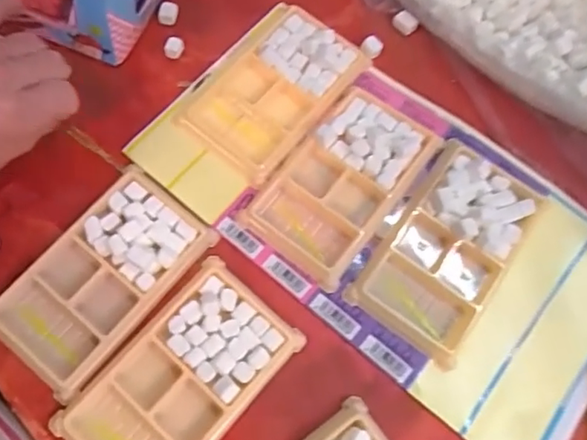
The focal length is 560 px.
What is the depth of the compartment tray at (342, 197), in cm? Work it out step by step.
Endpoints: (400, 112), (283, 256)
True size ≈ 12.7 cm
Size in pixels = √((400 − 283)² + (256 − 112)²) = 186 px
Depth = focal length × true size / size in pixels = 560 × 12.7 / 186 = 38.2 cm
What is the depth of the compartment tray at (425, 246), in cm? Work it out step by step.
Endpoints: (506, 175), (394, 333)
True size ≈ 12.7 cm
Size in pixels = √((506 − 394)² + (333 − 175)²) = 194 px
Depth = focal length × true size / size in pixels = 560 × 12.7 / 194 = 36.7 cm
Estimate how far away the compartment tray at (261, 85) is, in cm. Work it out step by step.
Endpoints: (328, 27), (214, 151)
True size ≈ 12.4 cm
Size in pixels = √((328 − 214)² + (151 − 27)²) = 168 px
Depth = focal length × true size / size in pixels = 560 × 12.4 / 168 = 41.3 cm
